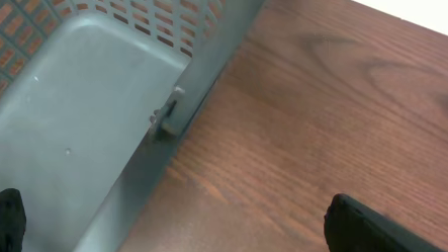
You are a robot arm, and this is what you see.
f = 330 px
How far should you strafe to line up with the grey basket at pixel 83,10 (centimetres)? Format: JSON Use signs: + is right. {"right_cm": -13.5}
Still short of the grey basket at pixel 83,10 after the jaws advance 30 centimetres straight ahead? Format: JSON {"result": true}
